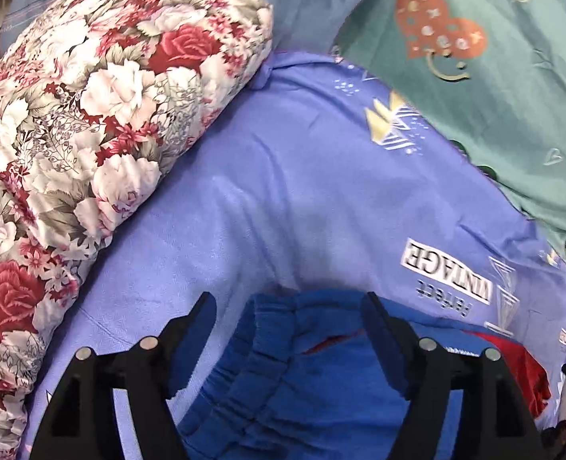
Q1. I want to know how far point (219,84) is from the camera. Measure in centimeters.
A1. About 22.7 cm.

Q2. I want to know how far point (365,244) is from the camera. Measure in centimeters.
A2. About 25.6 cm.

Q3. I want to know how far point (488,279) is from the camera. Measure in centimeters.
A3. About 25.8 cm.

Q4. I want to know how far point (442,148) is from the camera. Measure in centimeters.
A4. About 34.2 cm.

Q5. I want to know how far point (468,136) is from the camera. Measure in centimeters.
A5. About 34.2 cm.

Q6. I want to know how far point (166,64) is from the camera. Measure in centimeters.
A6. About 17.3 cm.

